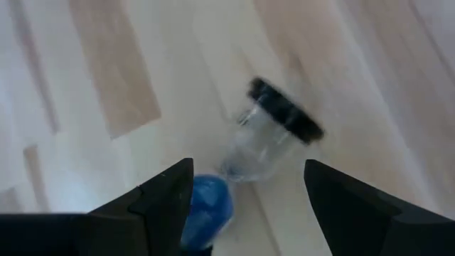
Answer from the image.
I need the offset from my fingertips to the black cap along my own left/right, up/down and forward/back axes. (Unit: cm) Reply in plain English.
1.5 centimeters right, 2.6 centimeters up and 0.1 centimeters back, relative to the hand.
